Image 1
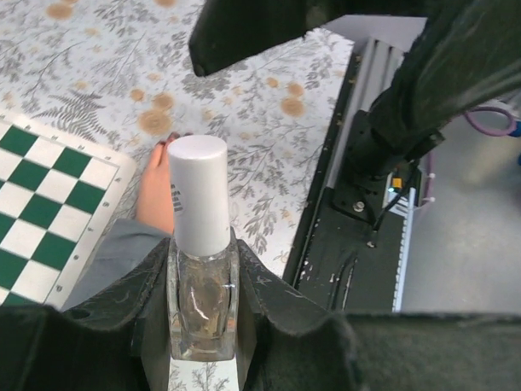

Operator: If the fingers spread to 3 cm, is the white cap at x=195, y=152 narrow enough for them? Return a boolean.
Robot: true
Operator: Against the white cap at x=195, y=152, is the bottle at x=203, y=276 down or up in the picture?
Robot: down
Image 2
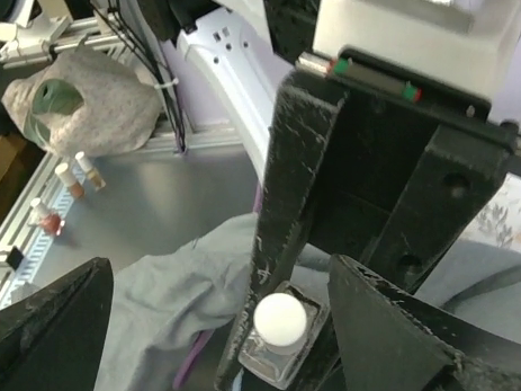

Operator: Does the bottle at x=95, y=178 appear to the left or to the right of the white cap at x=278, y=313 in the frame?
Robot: left
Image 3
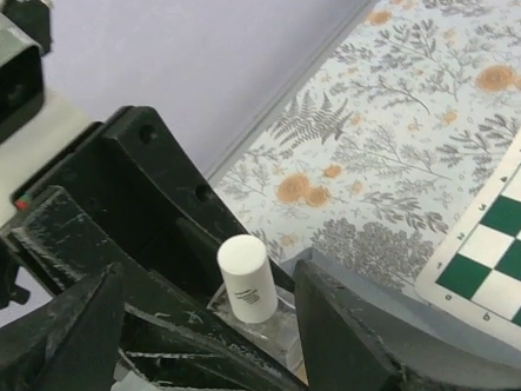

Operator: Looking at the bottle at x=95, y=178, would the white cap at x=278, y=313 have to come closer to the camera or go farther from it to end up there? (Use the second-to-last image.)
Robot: farther
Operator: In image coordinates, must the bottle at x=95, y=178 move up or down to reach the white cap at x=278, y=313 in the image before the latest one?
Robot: down
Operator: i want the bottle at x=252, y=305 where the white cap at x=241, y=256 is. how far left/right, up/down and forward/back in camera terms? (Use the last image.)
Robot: left: 0.4 cm, then up: 1.7 cm, then back: 1.0 cm
